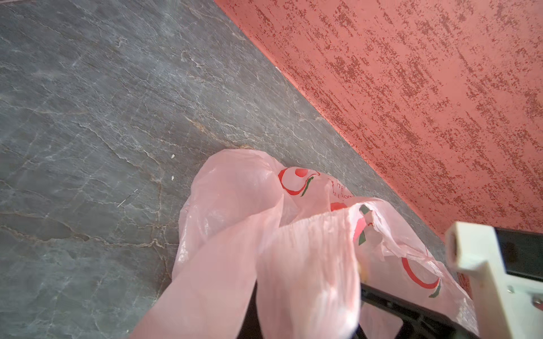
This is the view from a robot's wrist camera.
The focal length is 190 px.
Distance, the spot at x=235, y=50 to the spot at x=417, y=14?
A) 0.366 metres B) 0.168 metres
A
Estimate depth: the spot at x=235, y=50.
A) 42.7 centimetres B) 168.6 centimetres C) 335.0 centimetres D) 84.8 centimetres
A
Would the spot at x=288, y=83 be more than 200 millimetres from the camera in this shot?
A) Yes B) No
A
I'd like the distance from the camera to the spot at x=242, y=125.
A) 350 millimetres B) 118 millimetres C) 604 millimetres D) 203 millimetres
A
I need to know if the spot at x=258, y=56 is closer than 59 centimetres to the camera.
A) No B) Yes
B
